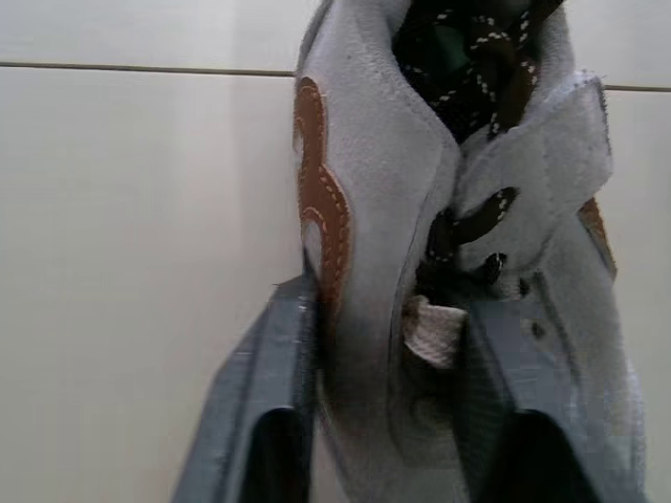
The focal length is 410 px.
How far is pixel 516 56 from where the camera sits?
7.6cm

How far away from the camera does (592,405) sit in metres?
0.082

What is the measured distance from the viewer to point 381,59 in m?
0.077

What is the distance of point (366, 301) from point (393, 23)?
0.182ft

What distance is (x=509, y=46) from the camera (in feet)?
0.246

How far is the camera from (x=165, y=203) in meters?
0.112

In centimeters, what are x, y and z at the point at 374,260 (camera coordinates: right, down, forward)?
(0.7, 0.1, 7.7)

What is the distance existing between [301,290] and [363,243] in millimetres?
15

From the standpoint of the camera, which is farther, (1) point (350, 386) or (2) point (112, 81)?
(2) point (112, 81)

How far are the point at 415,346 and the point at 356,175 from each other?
0.111 ft

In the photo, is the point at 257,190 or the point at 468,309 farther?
the point at 257,190

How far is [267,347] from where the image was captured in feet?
0.220

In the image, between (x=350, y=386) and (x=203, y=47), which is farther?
(x=203, y=47)

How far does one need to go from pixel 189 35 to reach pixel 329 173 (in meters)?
0.079

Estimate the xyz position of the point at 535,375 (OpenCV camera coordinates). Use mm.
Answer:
(30, 18, 62)

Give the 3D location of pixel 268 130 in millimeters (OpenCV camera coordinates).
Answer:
(-19, -35, 119)

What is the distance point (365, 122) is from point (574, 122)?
37 millimetres

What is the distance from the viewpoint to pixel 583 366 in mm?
85

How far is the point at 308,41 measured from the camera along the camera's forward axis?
9.3 cm

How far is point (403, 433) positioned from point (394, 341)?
1.9cm

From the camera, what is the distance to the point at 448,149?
7.4 centimetres
